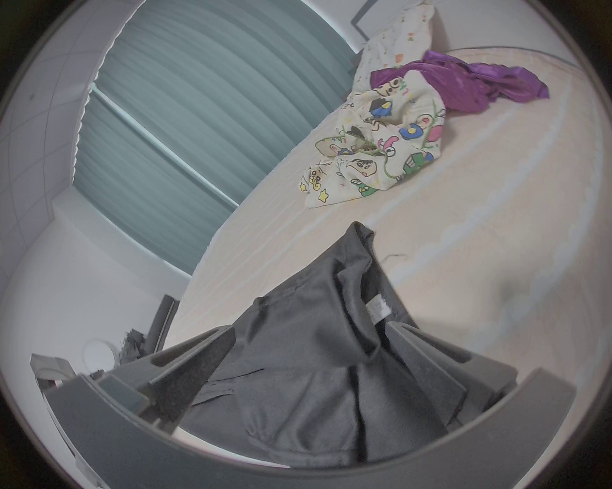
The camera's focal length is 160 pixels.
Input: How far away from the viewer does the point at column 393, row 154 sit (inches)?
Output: 6.3
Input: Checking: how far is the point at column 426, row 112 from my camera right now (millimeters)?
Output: 135
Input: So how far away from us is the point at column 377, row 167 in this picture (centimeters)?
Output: 19.8
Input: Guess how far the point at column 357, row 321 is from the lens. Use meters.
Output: 0.112
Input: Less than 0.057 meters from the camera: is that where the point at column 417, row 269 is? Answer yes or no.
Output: No.
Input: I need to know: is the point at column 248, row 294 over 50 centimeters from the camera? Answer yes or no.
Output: No.
